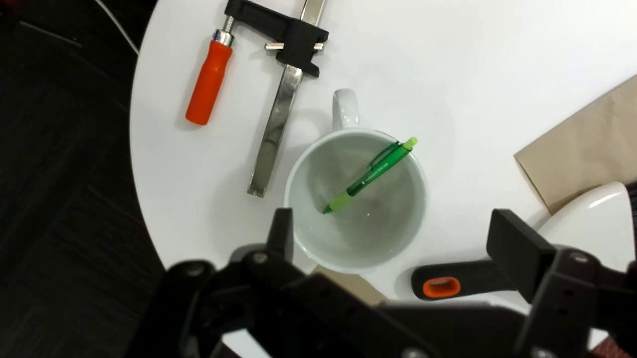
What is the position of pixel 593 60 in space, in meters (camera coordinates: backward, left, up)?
(-0.374, -0.277, 0.123)

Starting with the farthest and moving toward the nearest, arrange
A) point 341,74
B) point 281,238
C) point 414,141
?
point 341,74, point 414,141, point 281,238

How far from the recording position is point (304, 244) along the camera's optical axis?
0.915 feet

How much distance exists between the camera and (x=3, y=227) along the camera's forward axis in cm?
110.5

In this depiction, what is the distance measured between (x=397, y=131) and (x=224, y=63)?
18.3 cm

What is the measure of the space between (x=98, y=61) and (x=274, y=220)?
1.179 metres

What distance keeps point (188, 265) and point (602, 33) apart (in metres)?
0.452

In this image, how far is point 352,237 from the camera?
0.348m

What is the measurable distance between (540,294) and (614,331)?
48mm

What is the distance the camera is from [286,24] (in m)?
0.345

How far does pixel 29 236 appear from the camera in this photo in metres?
1.111

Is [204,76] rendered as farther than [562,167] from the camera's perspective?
No

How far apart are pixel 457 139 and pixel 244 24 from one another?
243 mm

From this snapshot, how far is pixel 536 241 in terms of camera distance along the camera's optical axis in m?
0.127

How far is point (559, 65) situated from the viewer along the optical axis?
1.226 feet

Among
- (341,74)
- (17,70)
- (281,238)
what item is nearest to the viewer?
(281,238)

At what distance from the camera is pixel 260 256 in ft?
0.375

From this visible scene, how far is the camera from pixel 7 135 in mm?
1079

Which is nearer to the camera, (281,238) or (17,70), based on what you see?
(281,238)

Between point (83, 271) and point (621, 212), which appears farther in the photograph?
point (83, 271)

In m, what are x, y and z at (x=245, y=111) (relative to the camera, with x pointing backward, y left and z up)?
(-0.366, 0.077, 0.069)

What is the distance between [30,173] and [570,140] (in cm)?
133.5

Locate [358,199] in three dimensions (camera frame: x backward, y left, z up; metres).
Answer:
(-0.363, -0.036, -0.019)
